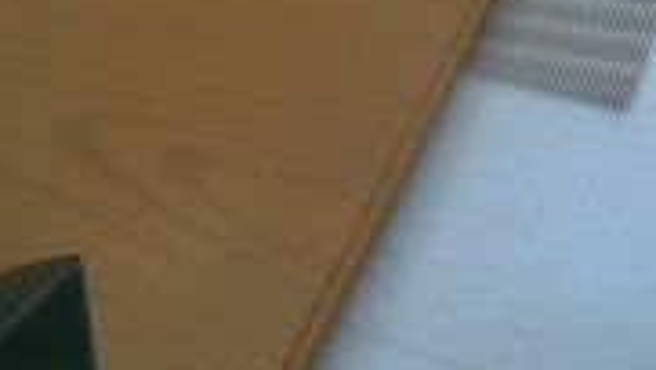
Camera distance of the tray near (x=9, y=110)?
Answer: ~26.6 cm
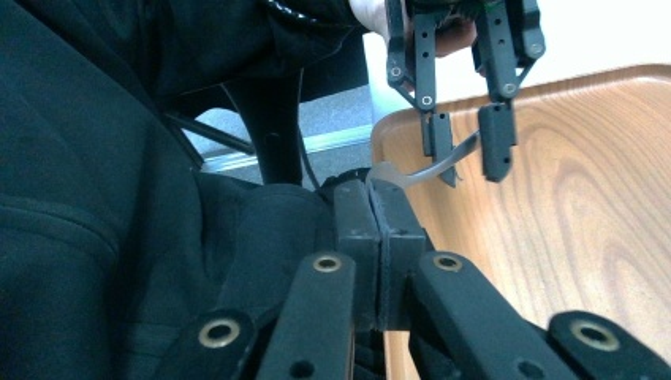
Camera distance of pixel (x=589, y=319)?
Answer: ~5.7 cm
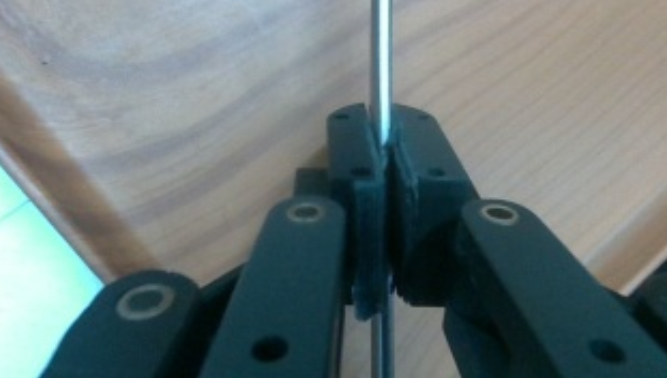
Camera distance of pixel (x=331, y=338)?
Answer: ~5.3 cm
